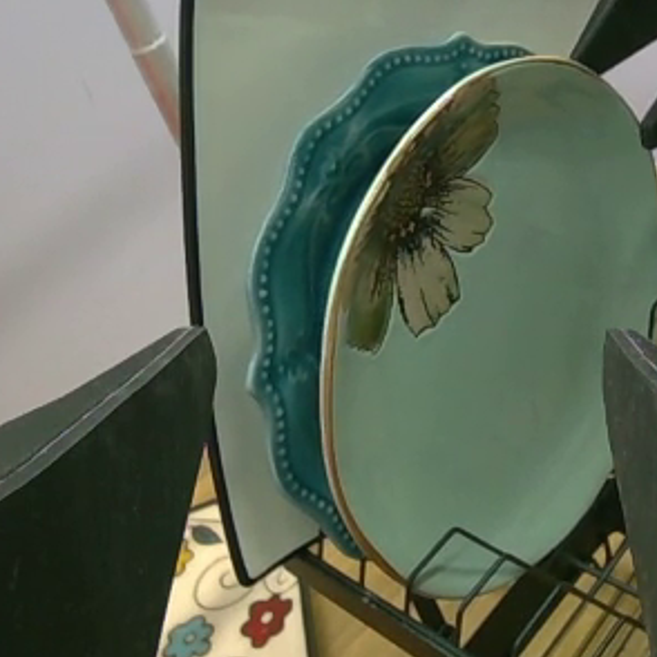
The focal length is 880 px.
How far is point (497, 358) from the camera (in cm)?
33.0
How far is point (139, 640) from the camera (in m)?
0.116
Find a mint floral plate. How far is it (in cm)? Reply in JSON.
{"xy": [503, 244], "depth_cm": 32.6}
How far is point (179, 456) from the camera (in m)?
0.134
